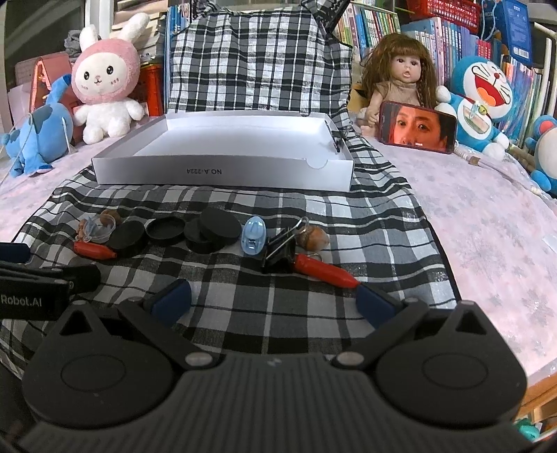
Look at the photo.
<question>Seen from the wrist camera, is moving the light blue clip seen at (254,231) toward the phone a move to the right or to the left?</question>
<answer>right</answer>
<question>Someone wants to drag the light blue clip to the doll. Do they drag it right or left in the picture?</question>
<answer>right</answer>
<question>From the camera's view, to reach the shallow white box seen at (250,148), which way must the phone travel horizontally?</question>
<answer>left</answer>
<question>Ignoring horizontal offset, is the shallow white box seen at (250,148) down or up from the light blue clip in the frame?</question>
<answer>up</answer>
<question>To get the shallow white box seen at (250,148) to the doll, which way does it have to go in the frame: down or up?</question>
<answer>up</answer>
<question>Imagine the robot picked up the phone and placed it at the light blue clip. Would it have moved the object closer to the camera or farther from the camera?</question>
<answer>closer</answer>
<question>Is the light blue clip narrow enough to fit in a gripper that opens to 2 inches?</question>
<answer>yes</answer>
<question>to bring the light blue clip to the doll, closer to camera or farther from camera?</question>
<answer>farther</answer>
